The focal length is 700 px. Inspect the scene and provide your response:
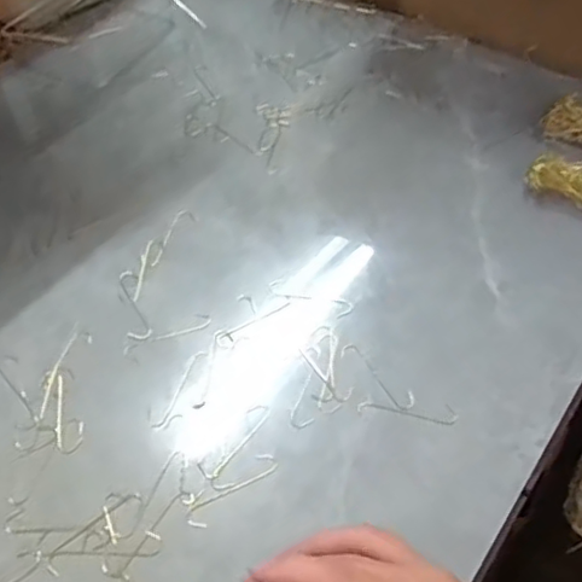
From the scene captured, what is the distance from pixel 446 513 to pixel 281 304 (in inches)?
7.38

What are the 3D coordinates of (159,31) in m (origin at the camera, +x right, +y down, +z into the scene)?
(-0.133, -0.264, 0.751)

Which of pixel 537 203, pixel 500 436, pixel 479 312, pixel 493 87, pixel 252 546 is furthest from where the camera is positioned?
pixel 493 87

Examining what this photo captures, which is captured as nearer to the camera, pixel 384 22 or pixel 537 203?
pixel 537 203

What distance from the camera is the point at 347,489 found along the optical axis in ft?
1.364

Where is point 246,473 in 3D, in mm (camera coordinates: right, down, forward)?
(-27, 111, 421)

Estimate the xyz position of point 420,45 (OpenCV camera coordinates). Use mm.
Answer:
(133, -249, 728)

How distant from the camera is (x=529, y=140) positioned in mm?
625

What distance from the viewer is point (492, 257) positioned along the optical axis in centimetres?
53.3

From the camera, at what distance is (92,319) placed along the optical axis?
1.658 ft

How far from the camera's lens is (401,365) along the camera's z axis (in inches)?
18.54

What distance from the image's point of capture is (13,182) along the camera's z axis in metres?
0.603

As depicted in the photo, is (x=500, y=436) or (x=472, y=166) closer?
(x=500, y=436)

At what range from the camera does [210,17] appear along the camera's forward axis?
77.3 cm

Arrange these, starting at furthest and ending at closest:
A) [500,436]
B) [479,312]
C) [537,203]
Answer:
[537,203], [479,312], [500,436]

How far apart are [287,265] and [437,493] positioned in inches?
8.09

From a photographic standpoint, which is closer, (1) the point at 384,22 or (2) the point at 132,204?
(2) the point at 132,204

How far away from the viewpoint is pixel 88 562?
1.283 feet

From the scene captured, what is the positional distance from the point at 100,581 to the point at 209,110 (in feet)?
1.409

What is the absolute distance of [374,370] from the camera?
47.1cm

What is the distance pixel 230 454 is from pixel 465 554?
5.99 inches

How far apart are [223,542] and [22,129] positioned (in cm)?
43.3

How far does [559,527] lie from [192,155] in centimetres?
42.3
